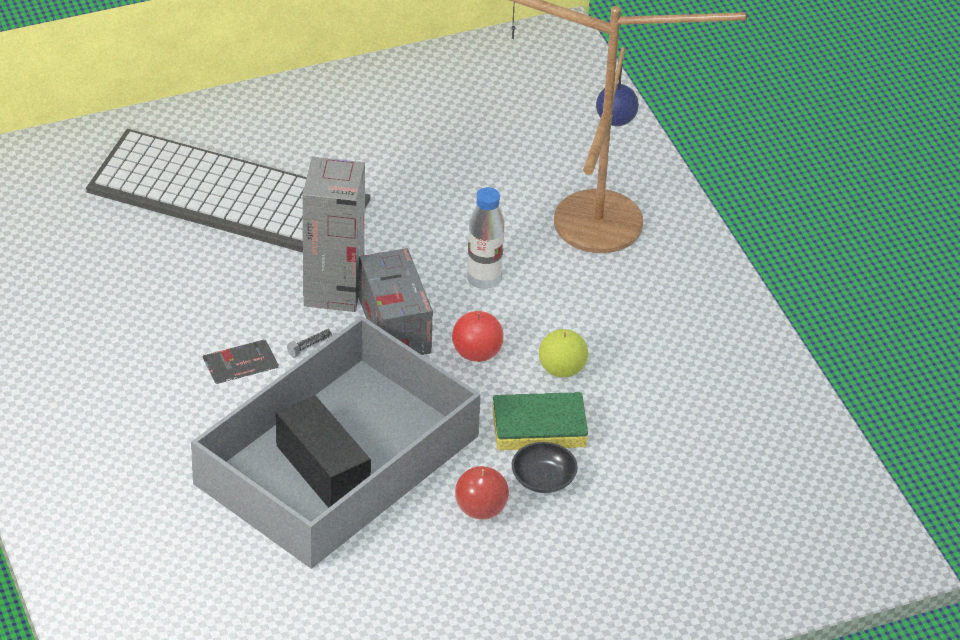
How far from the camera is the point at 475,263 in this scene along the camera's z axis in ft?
12.891

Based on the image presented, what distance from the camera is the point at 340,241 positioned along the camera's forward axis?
383.1 centimetres

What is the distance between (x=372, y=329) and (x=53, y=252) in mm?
475

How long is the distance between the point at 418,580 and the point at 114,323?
580 mm

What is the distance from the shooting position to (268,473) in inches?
145.83

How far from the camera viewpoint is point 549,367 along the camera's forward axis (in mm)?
3816

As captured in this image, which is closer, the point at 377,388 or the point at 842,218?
the point at 377,388

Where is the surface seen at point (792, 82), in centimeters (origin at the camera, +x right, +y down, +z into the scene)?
(55.8, -42.4, 540.6)

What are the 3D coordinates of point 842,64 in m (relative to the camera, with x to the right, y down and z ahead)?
(0.653, -0.460, 5.447)

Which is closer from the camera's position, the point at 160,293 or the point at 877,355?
the point at 160,293

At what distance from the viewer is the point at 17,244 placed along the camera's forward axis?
3986 mm

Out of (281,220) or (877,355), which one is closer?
(281,220)

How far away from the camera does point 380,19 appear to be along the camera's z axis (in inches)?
167.76

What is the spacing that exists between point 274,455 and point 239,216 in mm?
425

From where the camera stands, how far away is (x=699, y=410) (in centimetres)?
381.0

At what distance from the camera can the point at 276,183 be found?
13.340 feet

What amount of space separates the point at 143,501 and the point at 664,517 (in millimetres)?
633
